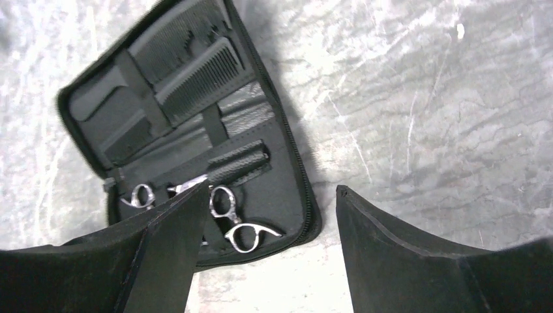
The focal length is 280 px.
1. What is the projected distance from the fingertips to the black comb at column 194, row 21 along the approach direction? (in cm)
Approximately 12.7 centimeters.
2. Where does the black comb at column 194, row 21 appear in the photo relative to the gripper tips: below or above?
Above.
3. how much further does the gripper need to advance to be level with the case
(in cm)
Approximately 10.2 centimeters.
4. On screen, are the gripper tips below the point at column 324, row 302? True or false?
False.
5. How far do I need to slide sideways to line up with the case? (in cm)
Left 8.9 centimeters.
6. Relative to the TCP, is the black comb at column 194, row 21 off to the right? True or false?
False.
